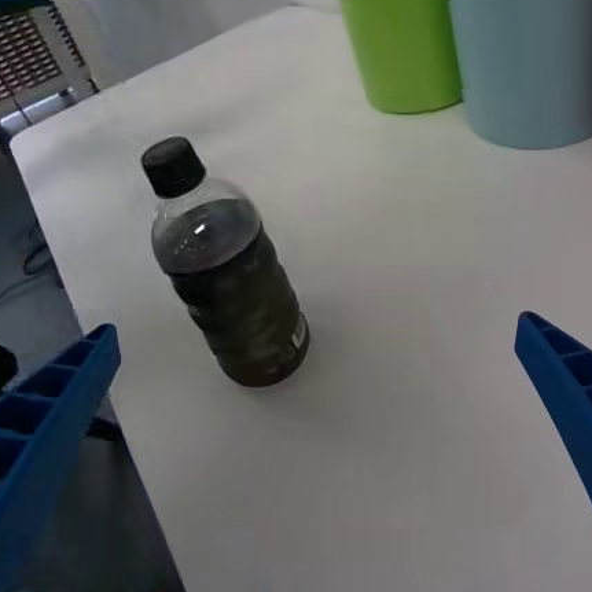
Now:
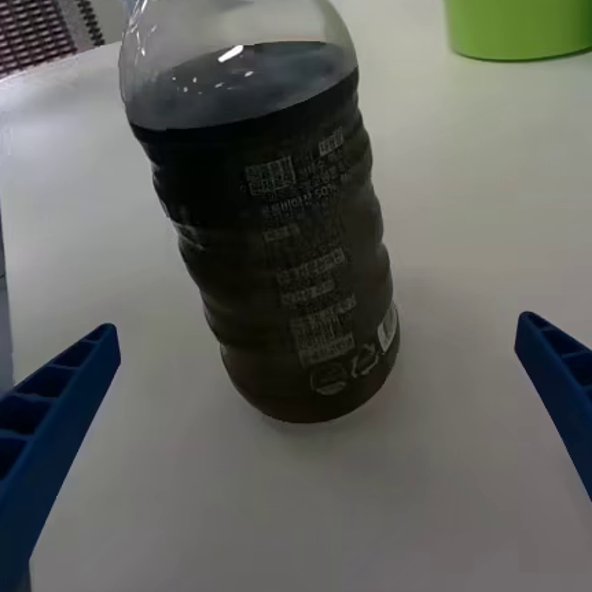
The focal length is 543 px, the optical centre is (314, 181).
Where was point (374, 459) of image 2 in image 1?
[295, 400]
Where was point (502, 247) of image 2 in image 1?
[373, 274]
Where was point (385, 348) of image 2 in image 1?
[298, 345]
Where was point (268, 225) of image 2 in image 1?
[227, 304]
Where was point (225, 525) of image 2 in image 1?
[226, 438]
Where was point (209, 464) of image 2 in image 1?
[215, 413]
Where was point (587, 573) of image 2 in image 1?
[380, 436]
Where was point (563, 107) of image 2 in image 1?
[430, 158]
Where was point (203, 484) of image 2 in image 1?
[214, 422]
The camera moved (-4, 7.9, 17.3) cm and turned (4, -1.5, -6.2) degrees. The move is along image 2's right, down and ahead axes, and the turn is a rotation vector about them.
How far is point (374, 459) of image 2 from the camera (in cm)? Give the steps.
Match in image 1: (295, 400)
Lens distortion: small
Without the rotation = (295, 400) rotated by (-4, 1.5, 6.2) degrees = (282, 442)
Parallax in x = 282 - 374 = -92 px
Pixels from centre = 282 - 314 = -32 px
Depth = (focal length * move right - pixels from centre * move ahead) / parallax = (543 * (-4) - (-32) * 17.3) / (-92) = (-2172 - (-553.6)) / (-92) = -1618.4 / (-92) = 17.6 cm
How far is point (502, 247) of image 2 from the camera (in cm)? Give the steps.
Match in image 1: (373, 274)
Lens distortion: small
Without the rotation = (373, 274) rotated by (-4, 1.5, 6.2) degrees = (376, 321)
Parallax in x = 376 - 502 = -126 px
Pixels from centre = 376 - 314 = 62 px
Depth = (focal length * move right - pixels from centre * move ahead) / parallax = (543 * (-4) - 62 * 17.3) / (-126) = (-2172 - 1072.6) / (-126) = -3244.6 / (-126) = 25.8 cm
